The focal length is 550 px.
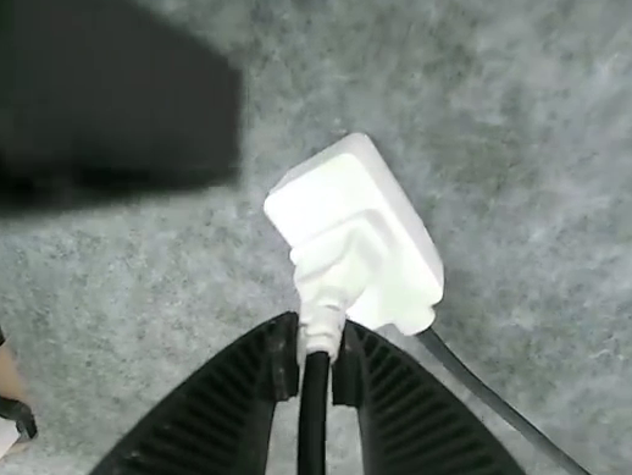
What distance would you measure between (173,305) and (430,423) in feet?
0.412

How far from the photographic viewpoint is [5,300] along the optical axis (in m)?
0.213

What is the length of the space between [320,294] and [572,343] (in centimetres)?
9.2

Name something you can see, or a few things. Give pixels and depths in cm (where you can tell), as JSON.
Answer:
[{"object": "black cable", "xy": [311, 442]}, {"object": "grey carpet", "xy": [589, 99], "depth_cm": 12.9}, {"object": "white socket block", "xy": [364, 197], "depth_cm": 13.7}, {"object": "white plug", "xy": [327, 272], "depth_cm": 12.2}]

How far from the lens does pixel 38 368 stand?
22.7 centimetres

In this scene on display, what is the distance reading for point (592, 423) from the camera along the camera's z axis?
0.178 metres

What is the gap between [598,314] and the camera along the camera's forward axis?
0.157 meters

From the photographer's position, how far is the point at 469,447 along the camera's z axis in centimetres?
8.3

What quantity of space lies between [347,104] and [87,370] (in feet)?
0.500

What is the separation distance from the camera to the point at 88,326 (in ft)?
0.685

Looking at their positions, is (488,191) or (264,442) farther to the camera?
(488,191)

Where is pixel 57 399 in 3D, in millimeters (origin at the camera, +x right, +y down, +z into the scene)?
(-106, 67, 236)

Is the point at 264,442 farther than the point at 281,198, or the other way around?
the point at 281,198

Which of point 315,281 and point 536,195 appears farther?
point 536,195

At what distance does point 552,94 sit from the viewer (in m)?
0.131

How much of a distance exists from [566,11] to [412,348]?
10.7cm

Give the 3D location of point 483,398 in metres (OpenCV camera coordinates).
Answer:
(0.057, 0.054, 0.182)

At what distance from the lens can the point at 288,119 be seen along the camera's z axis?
150 mm
